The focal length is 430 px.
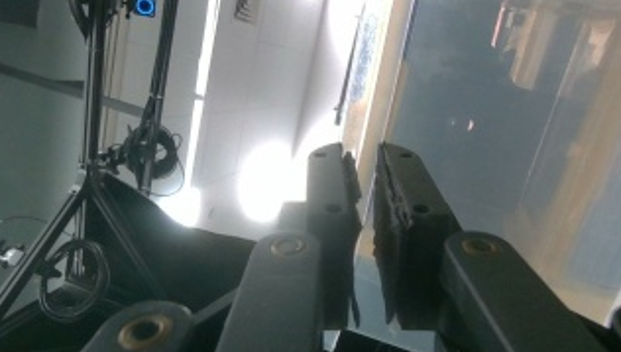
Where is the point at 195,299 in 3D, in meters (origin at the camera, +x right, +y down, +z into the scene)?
(-0.412, 0.444, 1.566)

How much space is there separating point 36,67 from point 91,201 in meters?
1.326

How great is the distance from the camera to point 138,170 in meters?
2.049

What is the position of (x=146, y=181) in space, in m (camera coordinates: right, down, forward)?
(-0.792, 0.027, 2.081)

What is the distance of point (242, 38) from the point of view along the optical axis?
149.30 inches

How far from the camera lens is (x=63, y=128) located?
250.3 centimetres

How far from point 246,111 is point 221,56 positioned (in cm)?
68.9

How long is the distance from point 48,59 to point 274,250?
2.859 m

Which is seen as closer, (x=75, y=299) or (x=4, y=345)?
(x=4, y=345)

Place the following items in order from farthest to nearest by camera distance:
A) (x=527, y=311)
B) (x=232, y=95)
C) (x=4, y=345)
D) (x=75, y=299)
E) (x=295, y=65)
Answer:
(x=295, y=65) → (x=232, y=95) → (x=75, y=299) → (x=4, y=345) → (x=527, y=311)

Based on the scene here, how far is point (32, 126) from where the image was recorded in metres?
2.546

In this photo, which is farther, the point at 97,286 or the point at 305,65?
the point at 305,65

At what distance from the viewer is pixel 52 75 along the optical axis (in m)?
2.437

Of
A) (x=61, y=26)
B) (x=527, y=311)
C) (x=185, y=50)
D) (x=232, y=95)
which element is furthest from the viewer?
(x=232, y=95)

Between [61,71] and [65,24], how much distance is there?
265 millimetres

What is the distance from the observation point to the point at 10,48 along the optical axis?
2442 mm

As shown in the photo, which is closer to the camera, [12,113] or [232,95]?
[12,113]

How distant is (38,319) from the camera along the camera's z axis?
1511mm

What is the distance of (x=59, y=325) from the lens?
4.938ft

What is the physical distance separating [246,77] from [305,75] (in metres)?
1.386

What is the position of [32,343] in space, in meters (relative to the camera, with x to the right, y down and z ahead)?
(-0.917, 0.550, 1.446)

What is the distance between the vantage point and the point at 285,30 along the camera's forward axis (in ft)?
14.649

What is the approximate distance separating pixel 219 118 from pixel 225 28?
0.770 meters
